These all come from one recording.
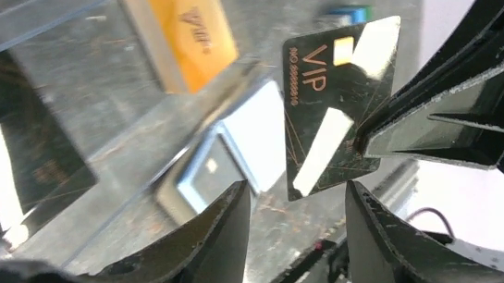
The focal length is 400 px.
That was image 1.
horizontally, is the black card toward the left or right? Right
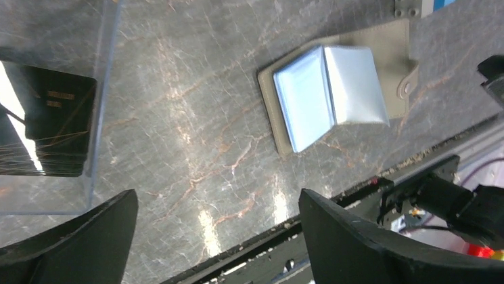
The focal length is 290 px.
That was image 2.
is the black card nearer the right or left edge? Left
